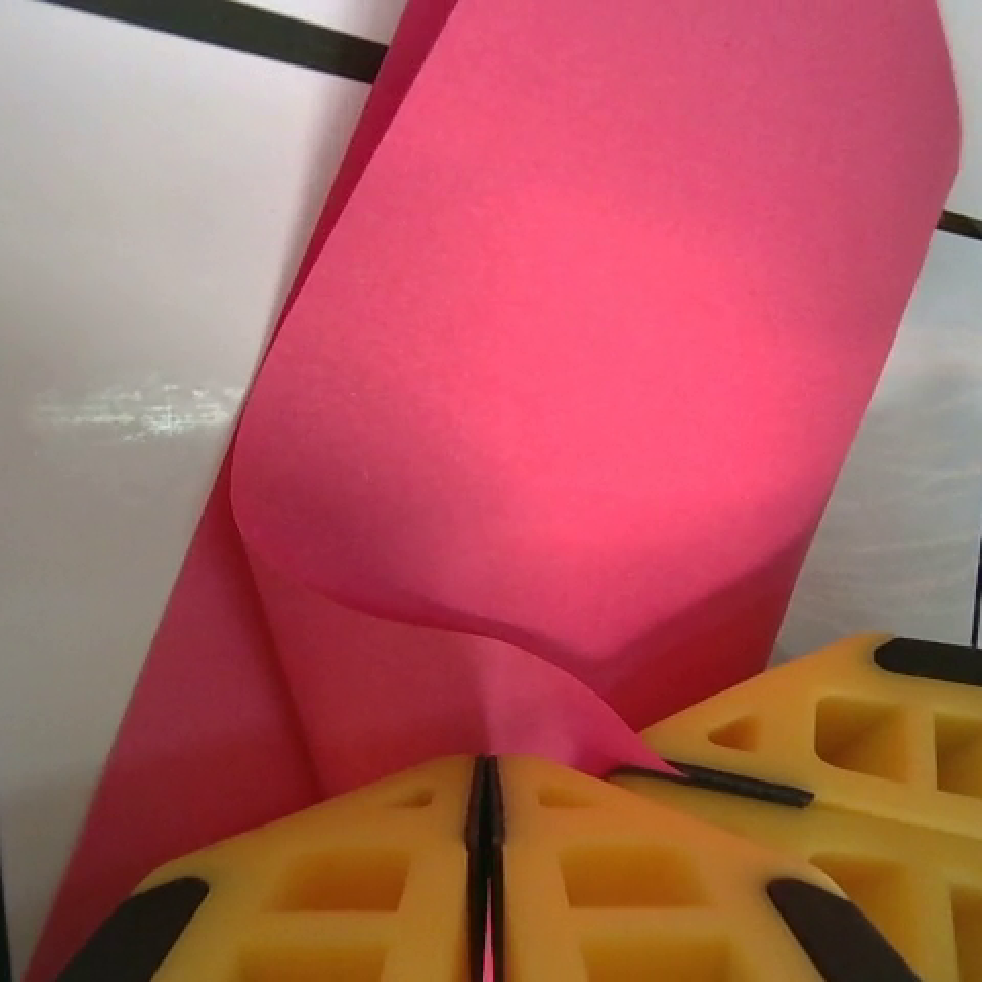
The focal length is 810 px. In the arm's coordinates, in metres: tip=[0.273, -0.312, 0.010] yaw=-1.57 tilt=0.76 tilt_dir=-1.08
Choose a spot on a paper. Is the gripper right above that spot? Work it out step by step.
Paper: pixel (553, 410)
Spot straight below the gripper: (475, 783)
Error right in the image ≈ 0.010 m
Error up in the image ≈ 0.044 m
Image right, in the arm's axes = (cos(yaw), sin(yaw)) = (cos(-1.57), sin(-1.57)) = (0.001, -1.000)
Image up, in the arm's axes = (-sin(yaw), cos(yaw)) = (1.000, 0.001)
Move = error right × image right + error up × image up = 0.010 × (0.001, -1.000) + 0.044 × (1.000, 0.001) = (0.044, -0.010) m
Target = tip + move = (0.273, -0.312) + (0.044, -0.010) = (0.317, -0.322) m
Length of the move = √(0.044² + (-0.010)²) = 0.045 m
Lined up (within 0.02 m)? 0.045 ≥ 0.02, so no
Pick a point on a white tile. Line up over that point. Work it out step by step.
White tile: pixel (895, 553)
Spot straight below the gripper: (475, 783)
Error right in the image ≈ 0.104 m
Error up in the image ≈ 0.015 m
Image right, in the arm's axes = (cos(yaw), sin(yaw)) = (cos(-1.57), sin(-1.57)) = (0.001, -1.000)
Image up, in the arm's axes = (-sin(yaw), cos(yaw)) = (1.000, 0.001)
Move = error right × image right + error up × image up = 0.104 × (0.001, -1.000) + 0.015 × (1.000, 0.001) = (0.015, -0.104) m
Target = tip + move = (0.273, -0.312) + (0.015, -0.104) = (0.288, -0.416) m
Length of the move = √(0.015² + (-0.104)²) = 0.105 m
Lined up already (within 0.02 m)? 0.105 ≥ 0.02, so no
